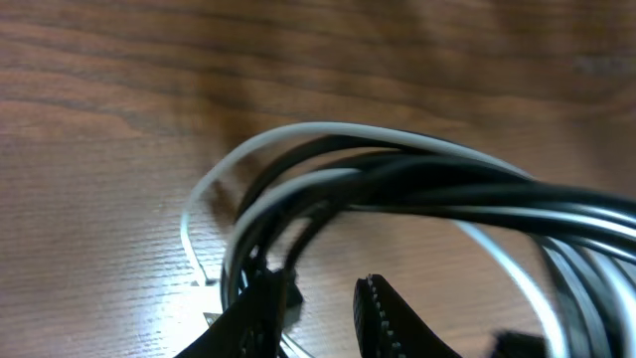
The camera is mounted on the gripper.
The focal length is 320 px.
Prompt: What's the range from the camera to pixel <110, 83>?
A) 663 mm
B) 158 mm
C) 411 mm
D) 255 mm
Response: B) 158 mm

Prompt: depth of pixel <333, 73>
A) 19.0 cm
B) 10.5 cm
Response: A) 19.0 cm

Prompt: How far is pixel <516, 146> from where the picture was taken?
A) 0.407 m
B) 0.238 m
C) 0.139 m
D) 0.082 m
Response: B) 0.238 m

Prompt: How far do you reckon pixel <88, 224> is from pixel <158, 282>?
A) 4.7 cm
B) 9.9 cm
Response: A) 4.7 cm

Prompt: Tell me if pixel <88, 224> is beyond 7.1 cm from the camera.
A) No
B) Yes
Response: B) Yes

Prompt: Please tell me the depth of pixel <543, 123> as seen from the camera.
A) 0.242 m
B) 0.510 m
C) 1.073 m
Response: A) 0.242 m

